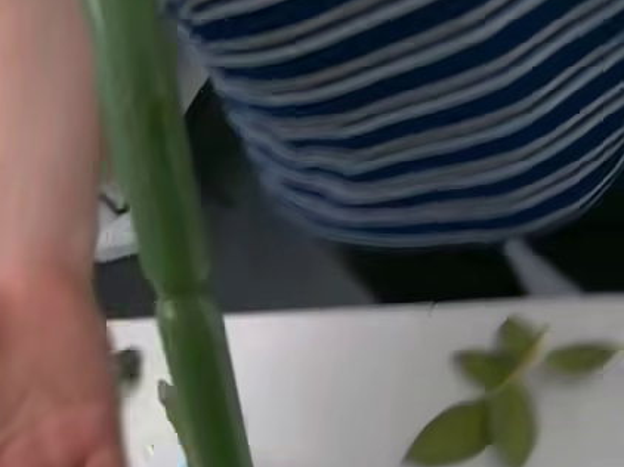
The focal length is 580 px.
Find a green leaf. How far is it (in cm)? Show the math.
Position in the image: (460, 430)
Edges: (412, 444), (486, 426)
Span in the image = √((486 - 412)² + (444 - 426)²) = 76 px
Real span ≈ 5.7 cm
Depth = focal length × real span / span in the image = 580 × 5.7 / 76 = 43.5 cm
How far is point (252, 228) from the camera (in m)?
2.10
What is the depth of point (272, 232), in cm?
200.3
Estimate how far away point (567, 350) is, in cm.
40.5
